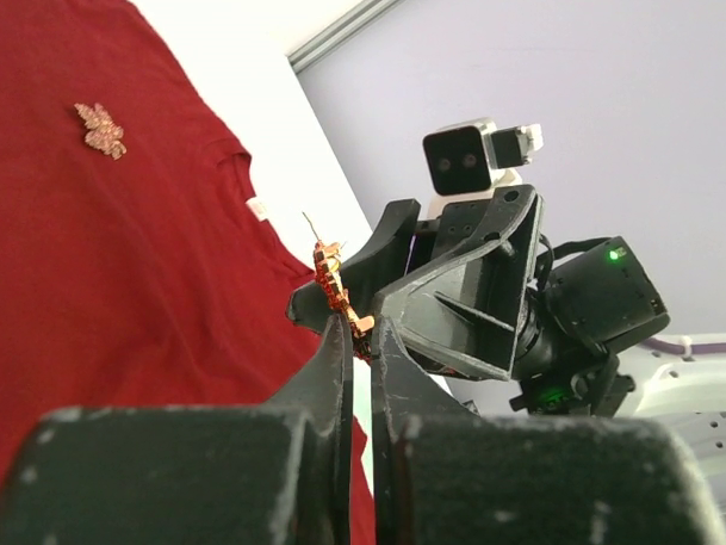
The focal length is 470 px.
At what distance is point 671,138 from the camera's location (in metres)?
0.706

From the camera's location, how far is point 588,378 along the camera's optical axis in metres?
0.322

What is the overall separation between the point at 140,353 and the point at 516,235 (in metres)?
0.233

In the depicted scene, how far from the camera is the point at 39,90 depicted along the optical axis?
1.029 feet

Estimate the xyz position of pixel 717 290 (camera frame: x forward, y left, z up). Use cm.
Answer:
(70.3, -54.5, -2.8)

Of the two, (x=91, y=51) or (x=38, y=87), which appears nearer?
(x=38, y=87)

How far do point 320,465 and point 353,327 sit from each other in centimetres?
9.0

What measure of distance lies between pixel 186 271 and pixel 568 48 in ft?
2.326

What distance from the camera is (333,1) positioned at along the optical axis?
782mm

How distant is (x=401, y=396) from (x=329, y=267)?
0.248 feet

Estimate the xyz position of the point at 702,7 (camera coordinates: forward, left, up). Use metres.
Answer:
(0.678, -0.503, 0.392)

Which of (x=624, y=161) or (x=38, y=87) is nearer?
(x=38, y=87)

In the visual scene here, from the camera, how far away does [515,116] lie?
784mm

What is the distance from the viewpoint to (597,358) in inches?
12.34

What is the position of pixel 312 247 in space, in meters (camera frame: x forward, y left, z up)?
(0.574, 0.061, 0.031)

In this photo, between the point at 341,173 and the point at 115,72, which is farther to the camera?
the point at 341,173

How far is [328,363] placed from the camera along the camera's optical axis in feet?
0.341

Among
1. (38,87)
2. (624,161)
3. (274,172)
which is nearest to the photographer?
(38,87)

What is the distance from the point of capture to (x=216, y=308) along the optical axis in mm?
365

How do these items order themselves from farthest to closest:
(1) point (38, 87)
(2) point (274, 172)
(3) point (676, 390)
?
(2) point (274, 172)
(3) point (676, 390)
(1) point (38, 87)

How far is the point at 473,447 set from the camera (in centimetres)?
3.3

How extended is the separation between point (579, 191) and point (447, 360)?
26.20 inches

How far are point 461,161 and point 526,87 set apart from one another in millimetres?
576
